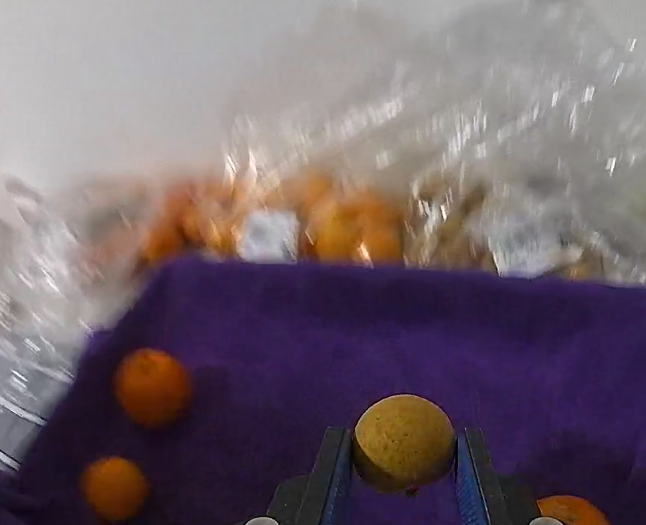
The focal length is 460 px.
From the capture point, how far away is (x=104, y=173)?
0.528 m

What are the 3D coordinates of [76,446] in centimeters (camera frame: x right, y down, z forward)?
(-15.1, 10.0, 23.0)

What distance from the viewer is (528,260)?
23.0 cm

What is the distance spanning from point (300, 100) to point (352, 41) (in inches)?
2.36

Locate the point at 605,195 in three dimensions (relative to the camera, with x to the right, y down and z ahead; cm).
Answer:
(16.6, -4.5, 23.7)

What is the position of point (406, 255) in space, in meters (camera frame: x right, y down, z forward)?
(0.052, -0.005, 0.284)

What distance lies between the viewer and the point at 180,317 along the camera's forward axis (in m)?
0.296

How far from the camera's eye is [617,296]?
0.183 meters

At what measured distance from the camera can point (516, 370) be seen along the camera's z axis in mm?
203

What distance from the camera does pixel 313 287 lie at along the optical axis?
0.262 metres

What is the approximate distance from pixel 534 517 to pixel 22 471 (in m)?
0.257

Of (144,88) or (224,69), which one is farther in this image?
(144,88)

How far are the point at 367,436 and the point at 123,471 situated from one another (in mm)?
148

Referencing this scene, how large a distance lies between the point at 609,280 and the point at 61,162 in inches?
25.13

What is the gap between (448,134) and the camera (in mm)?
300

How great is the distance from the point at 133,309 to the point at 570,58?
1.072ft

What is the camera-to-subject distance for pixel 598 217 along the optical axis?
0.746 ft

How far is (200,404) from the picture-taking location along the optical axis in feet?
0.807

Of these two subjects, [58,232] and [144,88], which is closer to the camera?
[58,232]

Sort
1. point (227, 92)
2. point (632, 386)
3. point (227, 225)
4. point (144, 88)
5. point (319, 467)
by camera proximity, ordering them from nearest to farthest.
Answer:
point (319, 467)
point (632, 386)
point (227, 225)
point (227, 92)
point (144, 88)

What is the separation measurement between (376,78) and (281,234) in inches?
5.12

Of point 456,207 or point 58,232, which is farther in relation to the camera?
point 58,232

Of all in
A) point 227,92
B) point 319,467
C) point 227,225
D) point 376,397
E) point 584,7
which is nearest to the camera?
point 319,467
